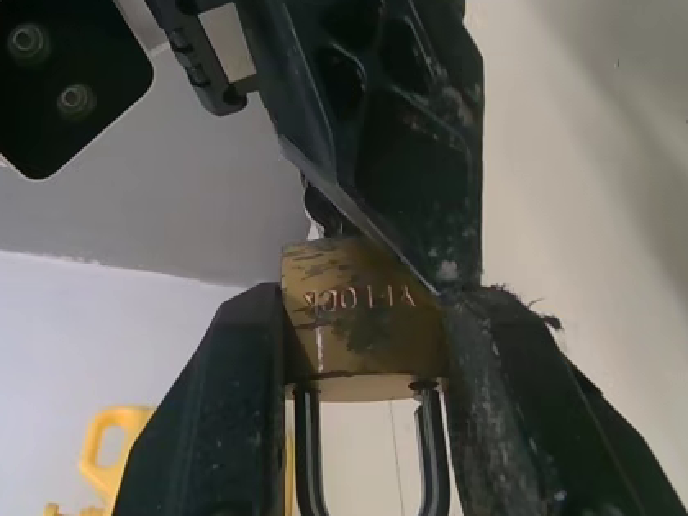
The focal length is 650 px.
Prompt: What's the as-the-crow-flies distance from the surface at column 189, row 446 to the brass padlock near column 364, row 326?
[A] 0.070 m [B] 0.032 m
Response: B

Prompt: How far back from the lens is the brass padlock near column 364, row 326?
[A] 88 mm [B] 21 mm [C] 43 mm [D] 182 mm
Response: A

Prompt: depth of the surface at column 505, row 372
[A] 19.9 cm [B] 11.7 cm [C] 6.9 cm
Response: C

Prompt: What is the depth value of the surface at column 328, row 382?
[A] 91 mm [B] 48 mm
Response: A

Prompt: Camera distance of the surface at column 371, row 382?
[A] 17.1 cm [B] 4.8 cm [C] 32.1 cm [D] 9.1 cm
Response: D

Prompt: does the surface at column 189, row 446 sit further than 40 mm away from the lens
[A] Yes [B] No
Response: A

